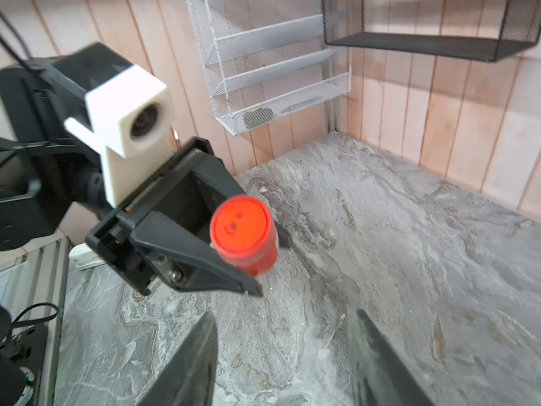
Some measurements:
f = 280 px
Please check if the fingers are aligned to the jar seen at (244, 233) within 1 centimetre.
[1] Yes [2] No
2
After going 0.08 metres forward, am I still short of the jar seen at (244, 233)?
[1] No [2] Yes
1
